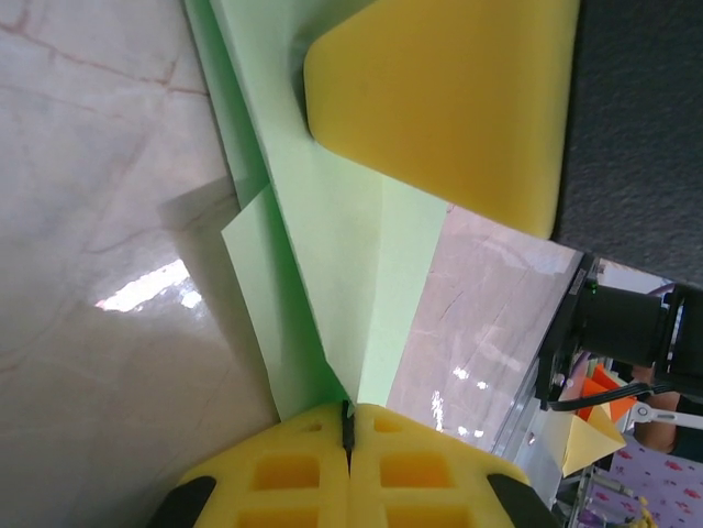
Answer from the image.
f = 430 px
<question>closest to cam between the point at (309, 426) and the table @ (100, 276)?</question>
<answer>That's the table @ (100, 276).</answer>
<question>Which one is more distant from the lens: the point at (352, 88) or the paper plane @ (339, 253)?</question>
<answer>The paper plane @ (339, 253) is the farther one.</answer>
<question>How far away from the viewer does the point at (432, 336) sit? Roughly is fine.</question>
<answer>The point at (432, 336) sits about 5 inches away.</answer>
<question>What is the distance between the point at (432, 336) and the paper plane @ (339, 253), measured point to point? Roughly is fine.</question>
<answer>Roughly 3 inches.</answer>
<question>checking depth order, the point at (687, 220) or the point at (314, 111) nearer the camera?</question>
<answer>That's the point at (687, 220).</answer>
<question>How far back from the lens is the point at (65, 404)? Roughly is fine.</question>
<answer>Maybe 2 inches.</answer>
